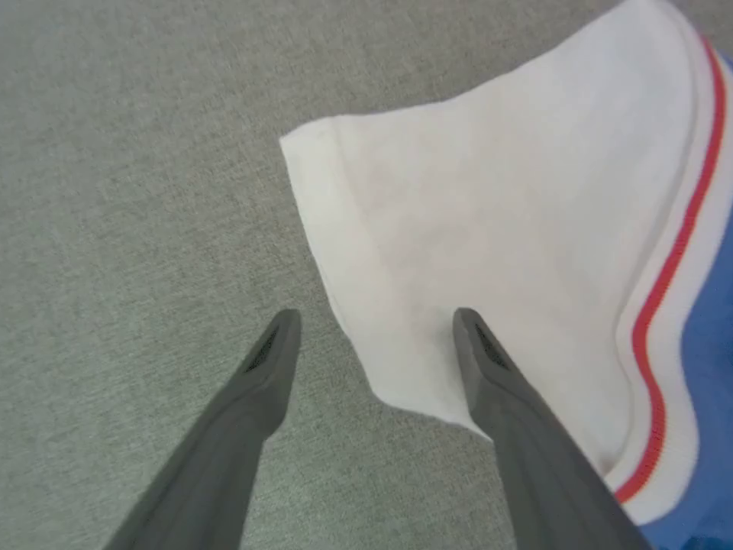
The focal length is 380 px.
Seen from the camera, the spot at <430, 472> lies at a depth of 12 centimeters.
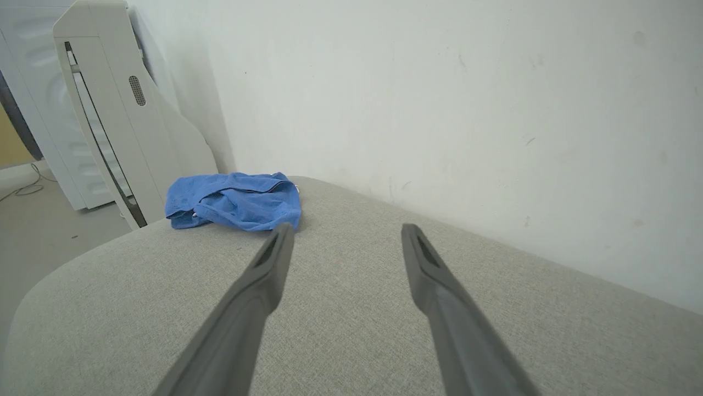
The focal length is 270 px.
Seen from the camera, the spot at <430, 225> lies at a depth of 42 centimeters.
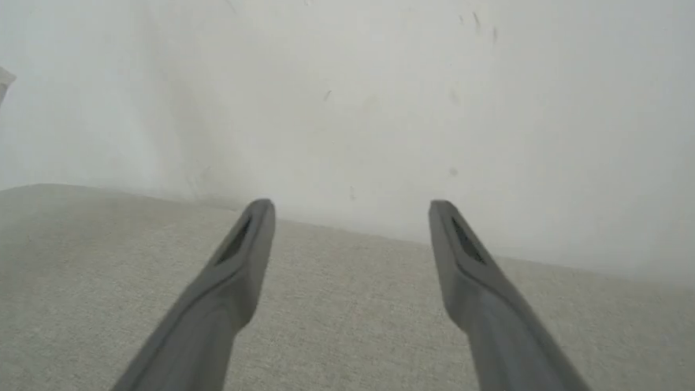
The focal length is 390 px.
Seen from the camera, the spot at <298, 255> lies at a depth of 37 centimeters.
